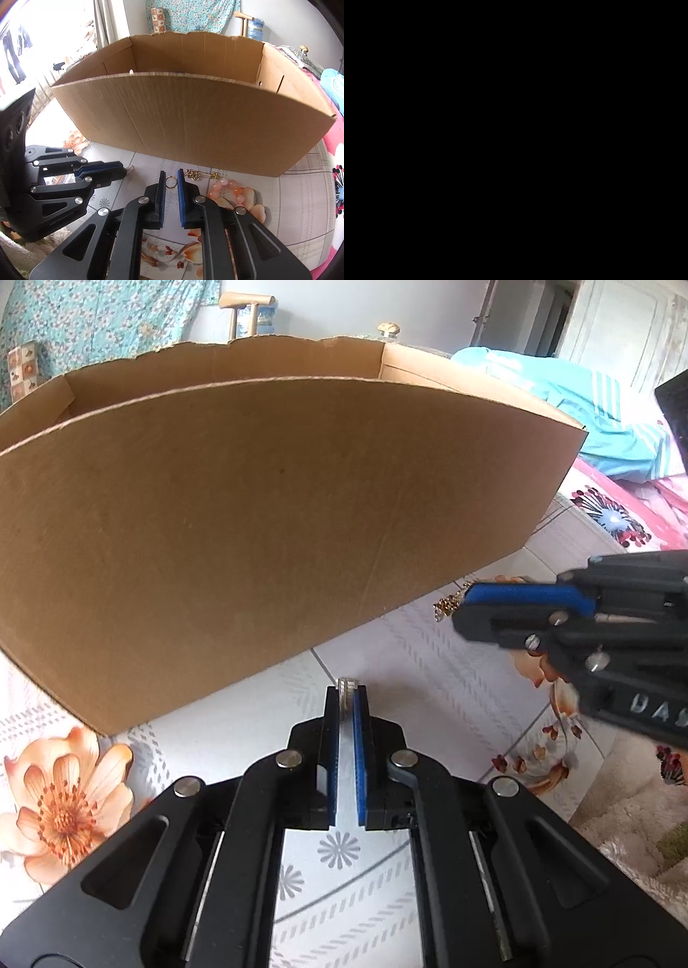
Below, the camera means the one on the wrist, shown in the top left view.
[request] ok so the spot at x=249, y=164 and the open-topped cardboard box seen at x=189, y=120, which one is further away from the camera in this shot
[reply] spot at x=249, y=164
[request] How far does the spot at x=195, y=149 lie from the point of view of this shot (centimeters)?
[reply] 12.4
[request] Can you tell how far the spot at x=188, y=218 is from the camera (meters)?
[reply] 0.069
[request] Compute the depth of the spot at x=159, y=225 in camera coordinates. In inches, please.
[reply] 2.6
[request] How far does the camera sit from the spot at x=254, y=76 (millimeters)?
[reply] 219
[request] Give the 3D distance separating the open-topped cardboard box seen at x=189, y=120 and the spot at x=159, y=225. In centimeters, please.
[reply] 7.2
